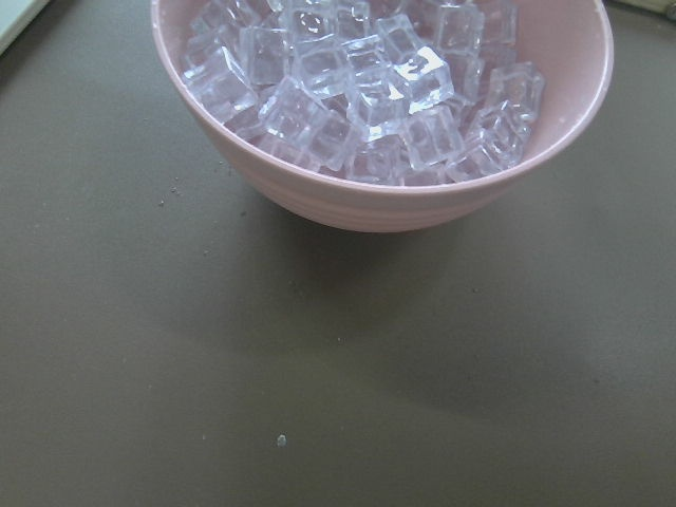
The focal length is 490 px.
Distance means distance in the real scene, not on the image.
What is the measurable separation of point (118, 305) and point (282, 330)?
0.088m

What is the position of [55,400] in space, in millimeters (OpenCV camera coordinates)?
(-139, 71, 240)

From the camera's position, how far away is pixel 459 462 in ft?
0.794

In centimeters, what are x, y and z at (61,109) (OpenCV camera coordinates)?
(-17.4, -9.3, 30.8)

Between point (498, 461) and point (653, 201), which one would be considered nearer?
point (498, 461)

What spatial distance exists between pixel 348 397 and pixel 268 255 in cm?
9.0

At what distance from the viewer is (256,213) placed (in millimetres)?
289

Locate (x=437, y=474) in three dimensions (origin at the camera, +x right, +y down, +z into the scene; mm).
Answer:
(48, 106, 239)

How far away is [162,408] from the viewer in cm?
24.2

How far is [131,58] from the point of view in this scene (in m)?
0.329

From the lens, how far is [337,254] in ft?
0.927

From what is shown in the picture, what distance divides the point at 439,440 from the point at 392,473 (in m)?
0.029

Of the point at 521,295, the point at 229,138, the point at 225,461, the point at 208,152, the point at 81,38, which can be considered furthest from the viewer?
the point at 81,38

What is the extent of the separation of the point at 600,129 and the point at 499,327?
0.555 feet

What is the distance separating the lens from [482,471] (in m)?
0.241

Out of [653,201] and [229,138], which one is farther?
[653,201]

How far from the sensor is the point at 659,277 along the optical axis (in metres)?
0.293

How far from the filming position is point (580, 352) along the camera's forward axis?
27.0cm

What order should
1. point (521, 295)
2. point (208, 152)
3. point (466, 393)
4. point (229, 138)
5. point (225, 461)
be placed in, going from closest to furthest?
point (229, 138), point (225, 461), point (466, 393), point (521, 295), point (208, 152)

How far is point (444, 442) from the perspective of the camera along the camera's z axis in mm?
245

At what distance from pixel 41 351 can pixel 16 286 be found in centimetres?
4.0

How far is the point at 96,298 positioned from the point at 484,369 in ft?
0.690
